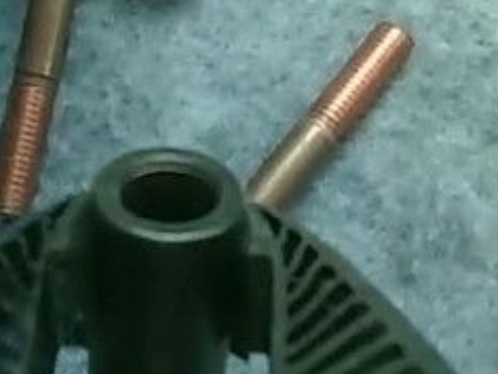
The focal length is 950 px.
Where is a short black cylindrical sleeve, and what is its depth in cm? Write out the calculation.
Location: (152, 326)
Edges: (87, 298), (233, 298)
Apparent size = 233 - 87 = 146 px
True size ≈ 1.8 cm
Depth = focal length · true size / apparent size = 950 · 1.8 / 146 = 11.7 cm
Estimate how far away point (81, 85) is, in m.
0.20
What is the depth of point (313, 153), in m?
0.20
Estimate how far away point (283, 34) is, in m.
0.21
